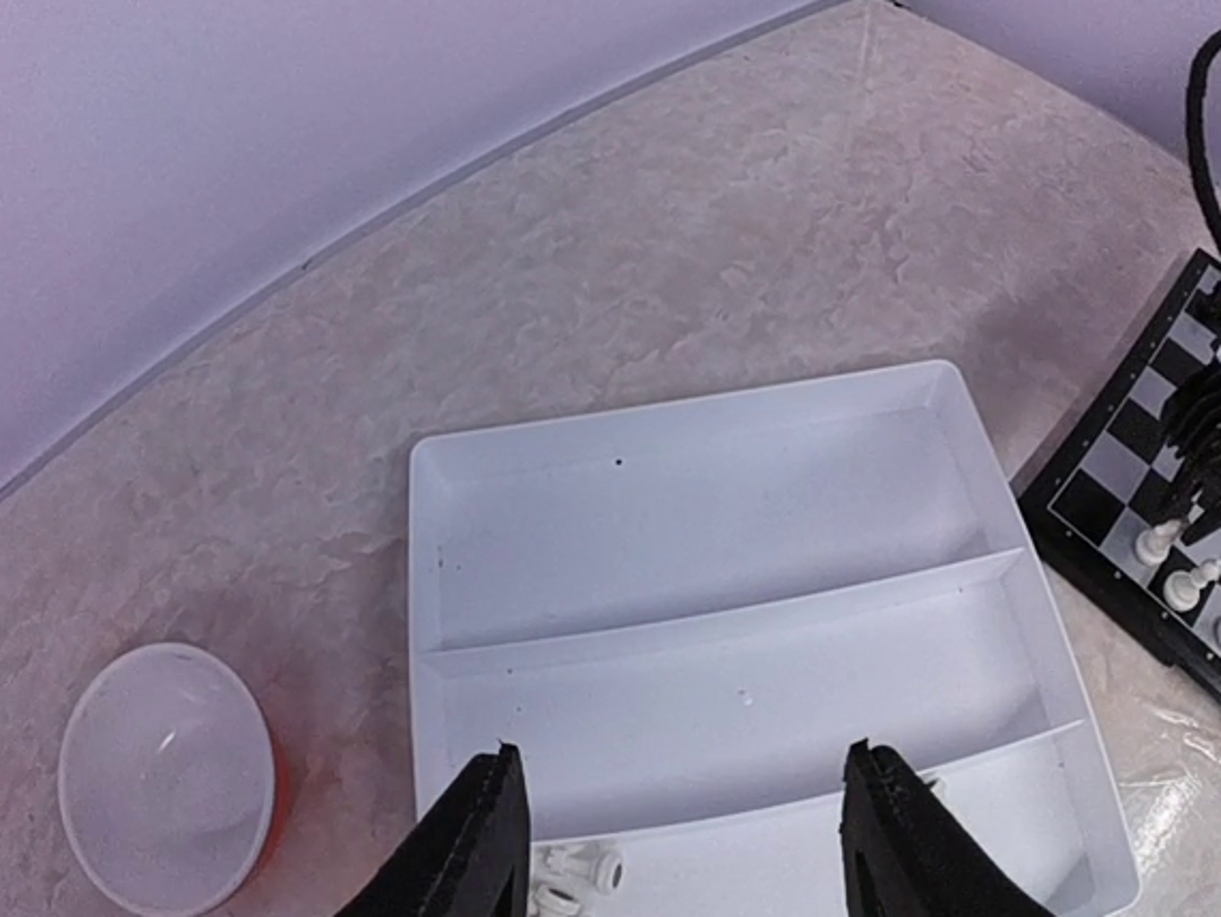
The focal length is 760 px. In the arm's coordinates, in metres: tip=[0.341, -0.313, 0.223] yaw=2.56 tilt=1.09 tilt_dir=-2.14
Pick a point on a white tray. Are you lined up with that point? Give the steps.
White tray: at (692, 596)
Spot straight below the gripper: (696, 856)
Error right in the picture ~ 0.001 m
Error up in the picture ~ 0.113 m
Picture right, in the arm's axes = (cos(yaw), sin(yaw)) = (cos(2.56), sin(2.56)) = (-0.836, 0.549)
Picture up, in the arm's axes = (-sin(yaw), cos(yaw)) = (-0.549, -0.836)
Move = error right * picture right + error up * picture up = 0.001 * (-0.836, 0.549) + 0.113 * (-0.549, -0.836) = (-0.063, -0.094) m
New position = tip + move = (0.341, -0.313) + (-0.063, -0.094) = (0.278, -0.407) m
Length of the move = sqrt((-0.063)**2 + (-0.094)**2) = 0.113 m
Lined up (within 0.02 m)? 0.113 >= 0.02, so no
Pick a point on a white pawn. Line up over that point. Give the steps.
White pawn: at (1187, 585)
Spot straight below the gripper: (696, 856)
Error right in the picture ~ 0.234 m
Error up in the picture ~ 0.088 m
Picture right, in the arm's axes = (cos(yaw), sin(yaw)) = (cos(2.56), sin(2.56)) = (-0.836, 0.549)
Picture up, in the arm's axes = (-sin(yaw), cos(yaw)) = (-0.549, -0.836)
Move = error right * picture right + error up * picture up = 0.234 * (-0.836, 0.549) + 0.088 * (-0.549, -0.836) = (-0.244, 0.055) m
New position = tip + move = (0.341, -0.313) + (-0.244, 0.055) = (0.097, -0.258) m
Length of the move = sqrt((-0.244)**2 + 0.055**2) = 0.250 m
Lined up before the move (within 0.02 m)? 0.250 >= 0.02, so no
